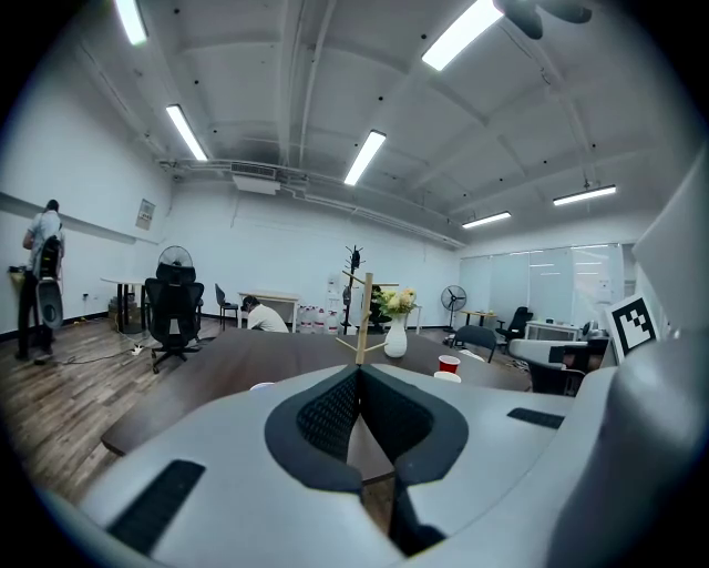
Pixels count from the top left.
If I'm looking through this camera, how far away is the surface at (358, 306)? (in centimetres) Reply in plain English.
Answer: I'd estimate 388 centimetres.
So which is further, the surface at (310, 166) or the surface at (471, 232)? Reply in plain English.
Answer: It's the surface at (471, 232).
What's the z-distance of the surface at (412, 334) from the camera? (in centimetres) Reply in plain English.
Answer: I'd estimate 113 centimetres.
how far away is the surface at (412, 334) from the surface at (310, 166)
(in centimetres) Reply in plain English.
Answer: The distance is about 378 centimetres.
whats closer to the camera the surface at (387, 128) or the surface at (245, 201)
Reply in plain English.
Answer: That would be the surface at (387, 128).
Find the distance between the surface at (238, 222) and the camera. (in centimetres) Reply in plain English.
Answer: About 305 centimetres.
